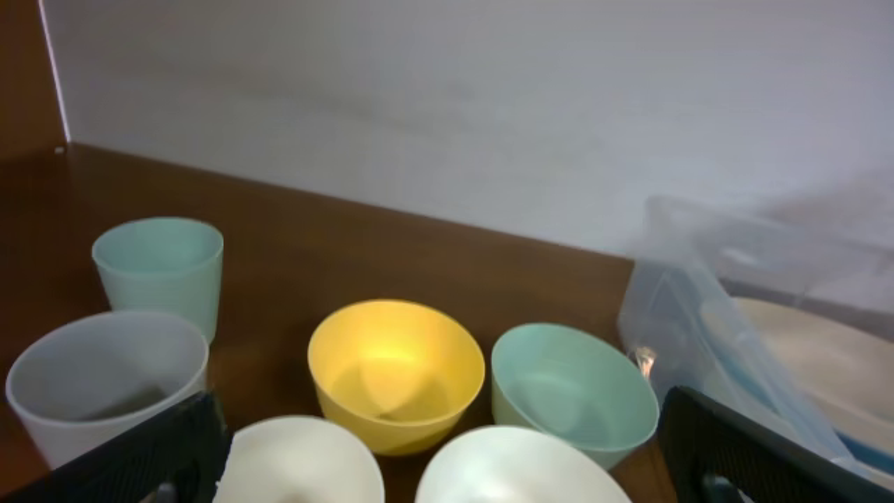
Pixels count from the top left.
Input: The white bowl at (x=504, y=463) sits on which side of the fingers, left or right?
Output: right
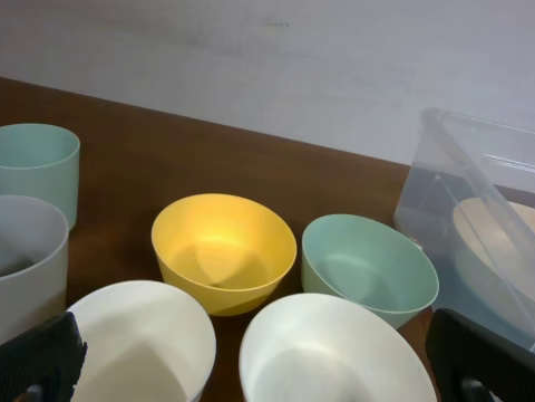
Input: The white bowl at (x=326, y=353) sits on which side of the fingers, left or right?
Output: right
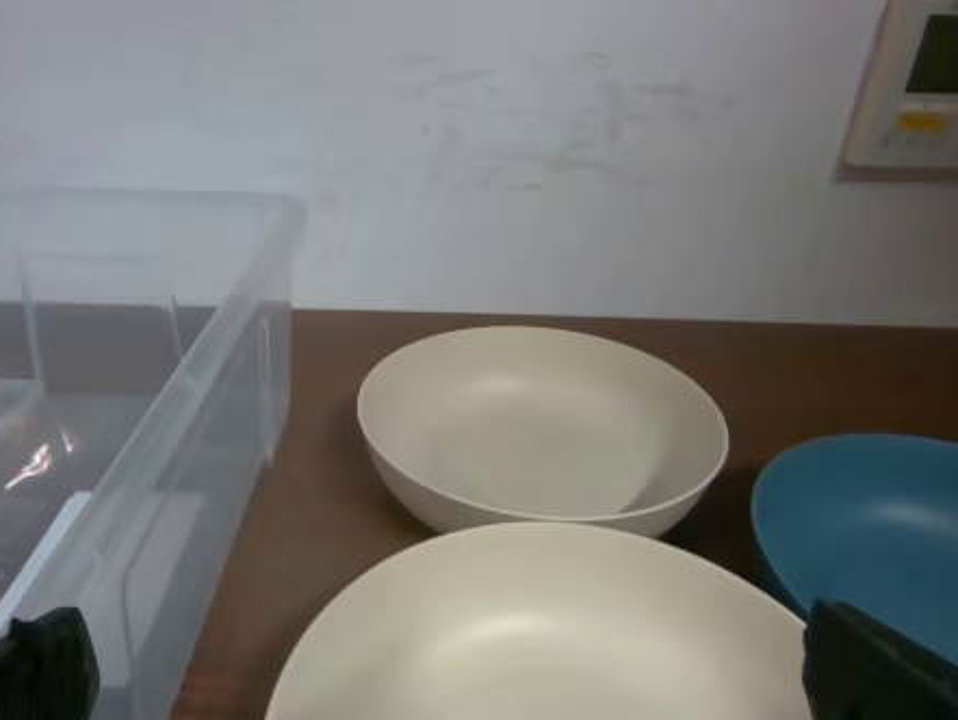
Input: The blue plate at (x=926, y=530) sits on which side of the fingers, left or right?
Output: right
